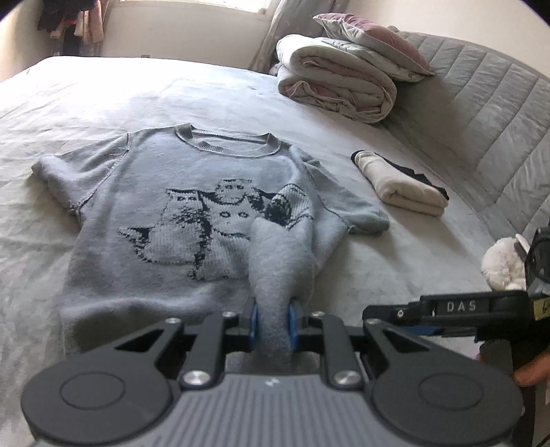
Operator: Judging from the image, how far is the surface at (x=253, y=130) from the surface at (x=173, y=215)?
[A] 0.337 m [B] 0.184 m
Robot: A
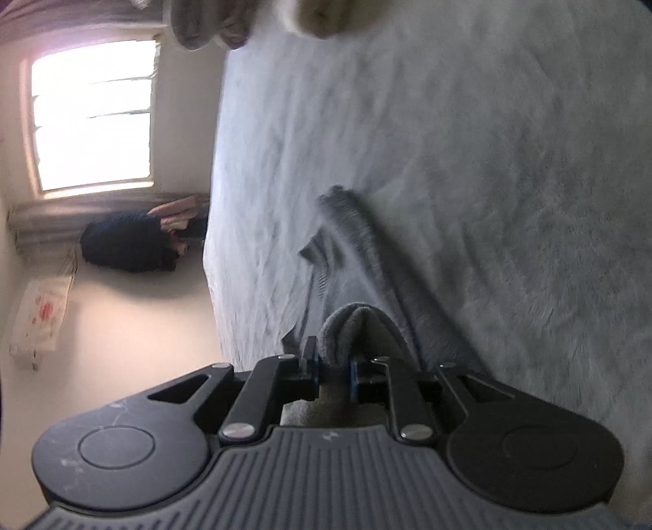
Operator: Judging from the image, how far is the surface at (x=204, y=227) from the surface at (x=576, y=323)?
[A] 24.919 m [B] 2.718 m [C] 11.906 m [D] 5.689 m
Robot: B
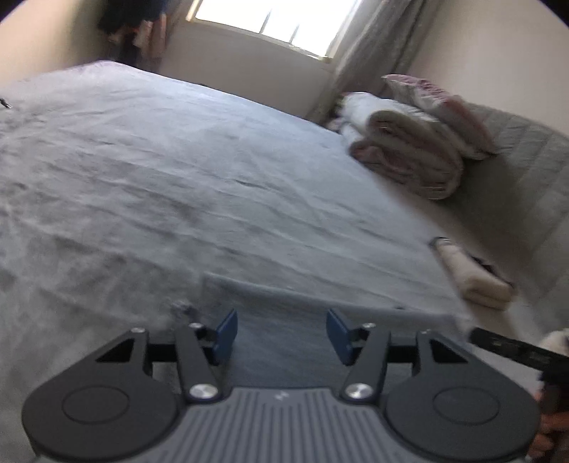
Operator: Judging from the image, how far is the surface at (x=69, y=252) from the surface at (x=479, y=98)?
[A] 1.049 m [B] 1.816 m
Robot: B
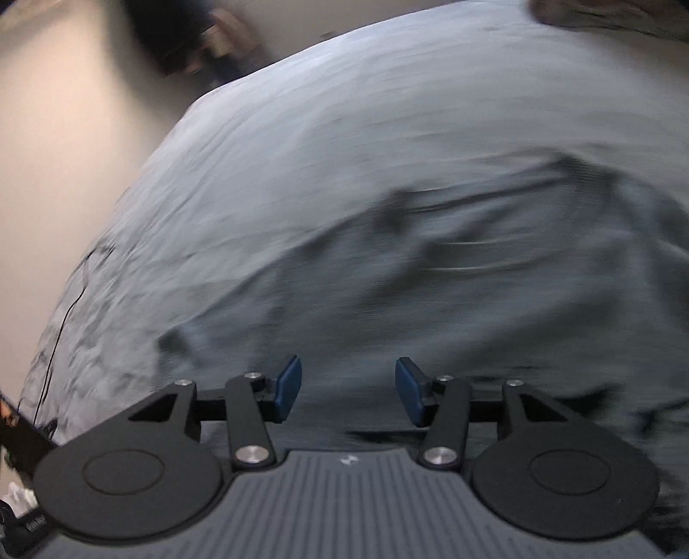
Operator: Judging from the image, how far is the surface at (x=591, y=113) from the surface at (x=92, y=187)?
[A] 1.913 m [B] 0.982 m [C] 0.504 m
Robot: A
